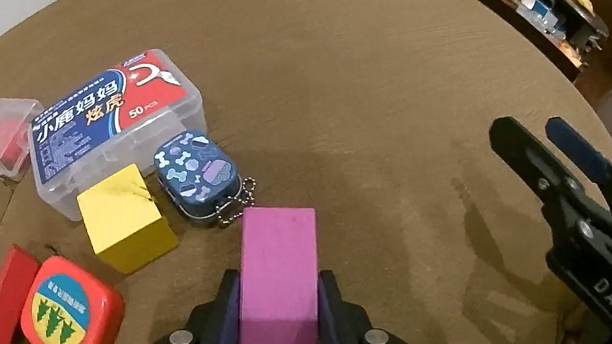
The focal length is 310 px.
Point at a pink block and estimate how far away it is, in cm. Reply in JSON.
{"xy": [280, 240], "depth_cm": 11.2}
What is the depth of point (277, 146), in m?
0.155
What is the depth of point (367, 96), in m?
0.177
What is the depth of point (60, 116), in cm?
12.0
